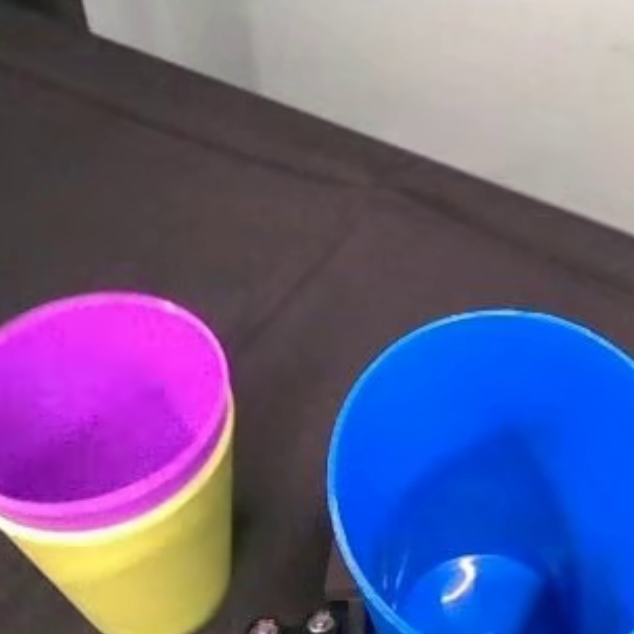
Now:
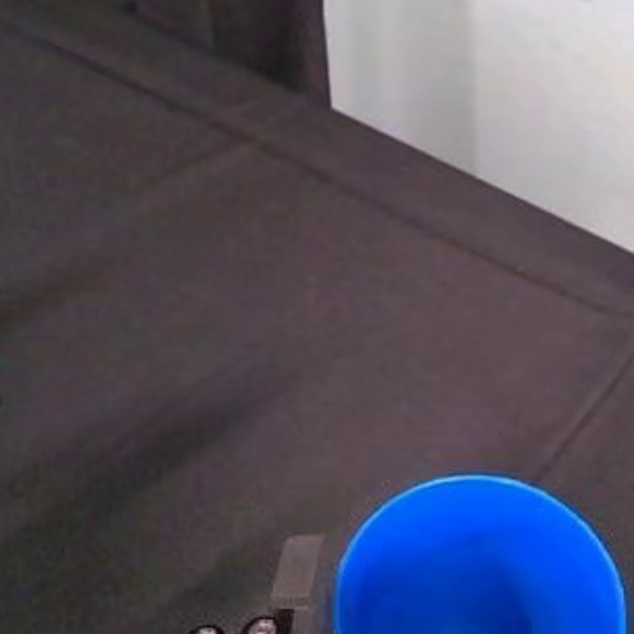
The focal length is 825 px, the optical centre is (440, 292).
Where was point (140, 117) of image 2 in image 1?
out of view
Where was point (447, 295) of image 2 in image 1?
[174, 181]
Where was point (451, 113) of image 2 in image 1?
[228, 50]
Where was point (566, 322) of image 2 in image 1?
[292, 196]
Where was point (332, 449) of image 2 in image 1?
hidden
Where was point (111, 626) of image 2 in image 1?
out of view
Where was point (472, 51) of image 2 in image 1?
out of view
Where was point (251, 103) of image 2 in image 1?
out of view
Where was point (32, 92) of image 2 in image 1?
out of view
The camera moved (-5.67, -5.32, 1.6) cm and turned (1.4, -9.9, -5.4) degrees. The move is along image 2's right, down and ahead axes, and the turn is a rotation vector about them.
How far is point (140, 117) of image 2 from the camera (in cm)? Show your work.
In image 1: out of view, so can't triangulate
Depth ≈ 50.7 cm
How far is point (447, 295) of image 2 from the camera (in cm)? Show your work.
In image 1: (174, 181)
Lens distortion: small
With the camera's turn undone = (174, 181) rotated by (-1.4, 9.9, 5.4) degrees = (335, 188)
Shift in x = 335 - 447 = -112 px
Pixels from centre = 335 - 440 = -105 px
Depth = (focal length * move right - pixels from centre * move ahead) / shift = (825 * (-5.67) - (-105) * 1.6) / (-112) = (-4677.75 - (-168)) / (-112) = -4509.75 / (-112) = 40.3 cm
